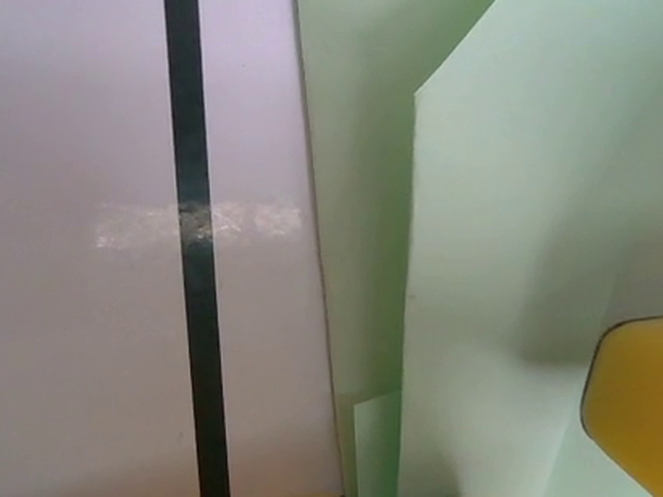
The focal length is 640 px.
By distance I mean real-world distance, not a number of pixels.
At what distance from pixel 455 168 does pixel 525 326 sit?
3.0 centimetres

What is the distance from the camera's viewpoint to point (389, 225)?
0.093 m

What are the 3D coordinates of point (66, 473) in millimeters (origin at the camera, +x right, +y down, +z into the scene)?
(-30, 26, 75)

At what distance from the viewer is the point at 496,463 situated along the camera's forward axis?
0.104 metres

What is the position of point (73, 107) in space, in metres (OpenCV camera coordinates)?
(-0.028, -0.015, 0.073)

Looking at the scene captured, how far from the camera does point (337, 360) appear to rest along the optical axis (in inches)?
3.57

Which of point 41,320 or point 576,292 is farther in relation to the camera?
point 576,292

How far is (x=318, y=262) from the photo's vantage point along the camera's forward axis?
8.8 centimetres

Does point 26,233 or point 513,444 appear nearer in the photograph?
point 26,233

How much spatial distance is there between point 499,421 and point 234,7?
7.4cm

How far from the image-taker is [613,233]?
114 mm

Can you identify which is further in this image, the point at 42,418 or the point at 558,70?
the point at 558,70

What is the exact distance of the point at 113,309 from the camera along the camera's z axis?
76mm

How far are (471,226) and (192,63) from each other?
0.047m

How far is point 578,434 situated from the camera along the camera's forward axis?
0.369ft

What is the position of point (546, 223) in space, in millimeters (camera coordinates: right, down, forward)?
(36, -4, 106)

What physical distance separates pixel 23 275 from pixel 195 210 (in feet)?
0.066

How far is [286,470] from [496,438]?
0.123 feet

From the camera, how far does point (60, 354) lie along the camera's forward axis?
74 mm

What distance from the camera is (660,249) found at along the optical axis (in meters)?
0.121
